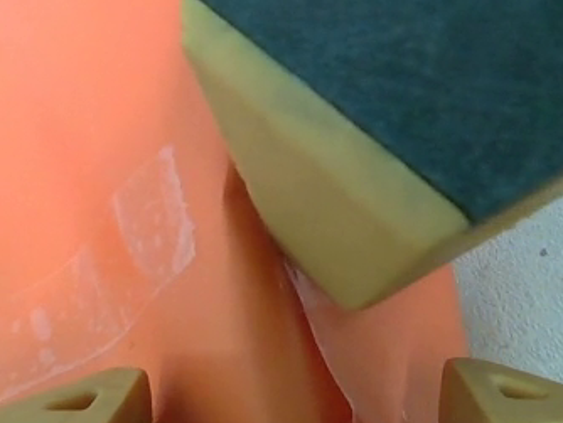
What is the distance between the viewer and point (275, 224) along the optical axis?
8.1 cm

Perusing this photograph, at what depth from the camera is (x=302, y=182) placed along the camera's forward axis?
0.064 metres

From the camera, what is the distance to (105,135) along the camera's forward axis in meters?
0.112

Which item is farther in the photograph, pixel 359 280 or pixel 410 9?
pixel 359 280

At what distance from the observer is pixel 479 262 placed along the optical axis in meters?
0.148

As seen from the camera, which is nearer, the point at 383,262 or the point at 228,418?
the point at 383,262

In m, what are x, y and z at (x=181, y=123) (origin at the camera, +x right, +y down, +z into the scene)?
(-0.016, -0.014, 0.104)

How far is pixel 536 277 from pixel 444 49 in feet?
0.347

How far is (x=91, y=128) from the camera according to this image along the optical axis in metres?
0.114

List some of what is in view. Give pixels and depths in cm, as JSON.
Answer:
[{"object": "paper", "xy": [9, 139], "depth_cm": 12.6}]

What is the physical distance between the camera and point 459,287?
149 millimetres

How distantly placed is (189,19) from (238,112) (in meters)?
0.010

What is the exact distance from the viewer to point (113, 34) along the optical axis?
11.6 centimetres

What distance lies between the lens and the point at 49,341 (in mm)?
108

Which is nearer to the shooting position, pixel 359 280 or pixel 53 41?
pixel 359 280

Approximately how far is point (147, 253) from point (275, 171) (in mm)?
39

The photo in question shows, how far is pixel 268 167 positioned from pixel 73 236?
54mm

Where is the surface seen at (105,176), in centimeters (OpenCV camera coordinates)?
(-2.9, -0.6, 10.9)
